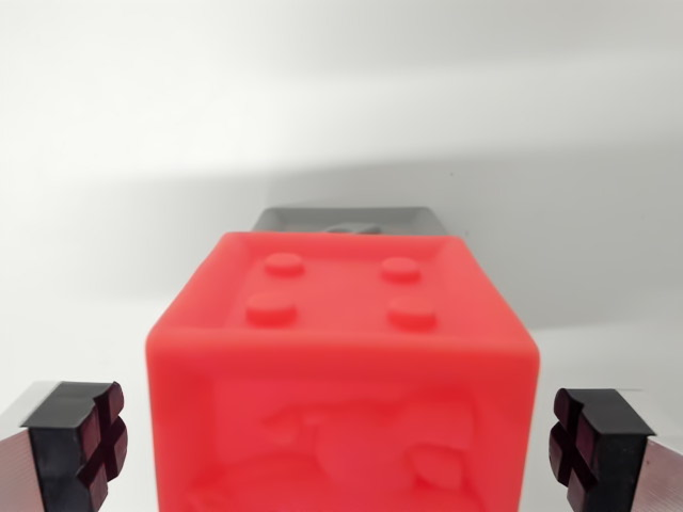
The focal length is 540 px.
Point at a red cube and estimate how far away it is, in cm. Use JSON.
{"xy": [335, 372], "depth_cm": 7.7}
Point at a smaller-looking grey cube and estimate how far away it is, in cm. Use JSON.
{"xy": [364, 221], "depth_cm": 17.0}
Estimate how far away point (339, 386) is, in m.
0.078
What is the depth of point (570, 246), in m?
0.178
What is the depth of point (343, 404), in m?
0.078
